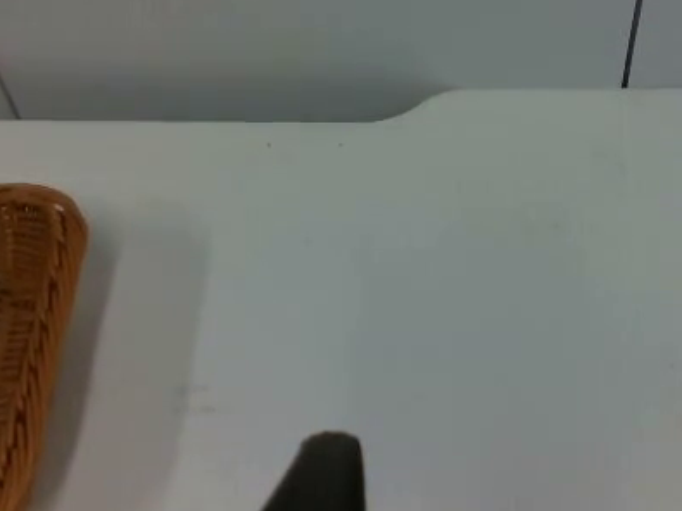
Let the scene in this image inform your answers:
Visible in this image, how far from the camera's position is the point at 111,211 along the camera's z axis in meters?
0.64

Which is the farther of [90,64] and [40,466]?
[90,64]

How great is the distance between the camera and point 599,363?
53.8 centimetres

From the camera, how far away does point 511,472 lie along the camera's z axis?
1.656ft

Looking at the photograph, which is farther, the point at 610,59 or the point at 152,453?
the point at 610,59

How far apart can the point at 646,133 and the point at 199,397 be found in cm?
31.2

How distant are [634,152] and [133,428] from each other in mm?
331

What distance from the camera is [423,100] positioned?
2.264ft

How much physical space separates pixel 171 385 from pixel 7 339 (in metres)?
0.09

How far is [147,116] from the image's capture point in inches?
28.58

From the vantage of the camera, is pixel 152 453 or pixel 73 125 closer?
pixel 152 453

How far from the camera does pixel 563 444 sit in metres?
0.51

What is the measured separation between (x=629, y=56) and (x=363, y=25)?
0.544 ft

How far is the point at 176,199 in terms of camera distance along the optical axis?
2.099ft

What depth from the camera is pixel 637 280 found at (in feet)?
1.86

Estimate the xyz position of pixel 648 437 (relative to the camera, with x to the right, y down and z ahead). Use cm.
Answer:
(14.9, 8.9, 50.8)

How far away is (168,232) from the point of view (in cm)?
62.3

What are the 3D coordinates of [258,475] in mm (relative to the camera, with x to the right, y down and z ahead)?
(-40, 107, 518)

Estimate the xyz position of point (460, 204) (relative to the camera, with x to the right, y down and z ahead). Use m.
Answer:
(0.070, -0.030, 0.615)

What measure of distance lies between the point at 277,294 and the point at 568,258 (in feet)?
0.54

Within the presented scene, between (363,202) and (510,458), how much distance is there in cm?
18.6
